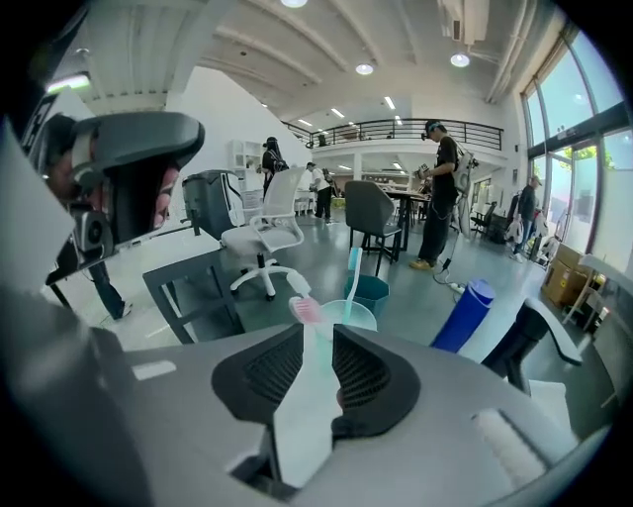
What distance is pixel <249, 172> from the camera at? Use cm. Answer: 291.7
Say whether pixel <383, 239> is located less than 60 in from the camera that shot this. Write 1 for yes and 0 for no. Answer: 1
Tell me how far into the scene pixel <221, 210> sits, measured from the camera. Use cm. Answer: 173.1
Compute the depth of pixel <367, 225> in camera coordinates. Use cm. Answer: 114.4
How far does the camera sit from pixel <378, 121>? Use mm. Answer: 4186
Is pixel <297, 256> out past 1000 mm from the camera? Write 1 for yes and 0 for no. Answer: 1
